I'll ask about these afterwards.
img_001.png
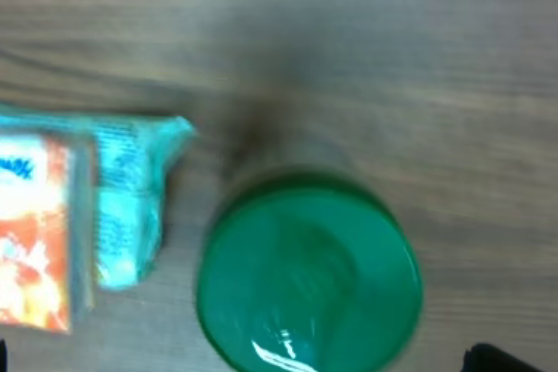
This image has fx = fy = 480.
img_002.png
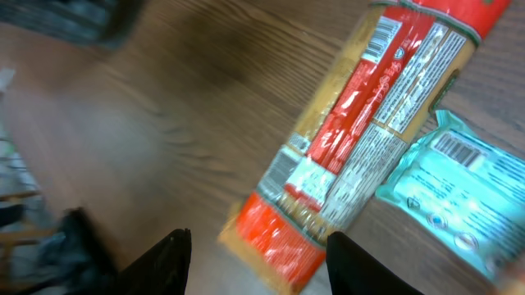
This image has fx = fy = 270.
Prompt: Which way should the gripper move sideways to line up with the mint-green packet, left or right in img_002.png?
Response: right

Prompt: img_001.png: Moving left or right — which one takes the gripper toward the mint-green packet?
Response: left

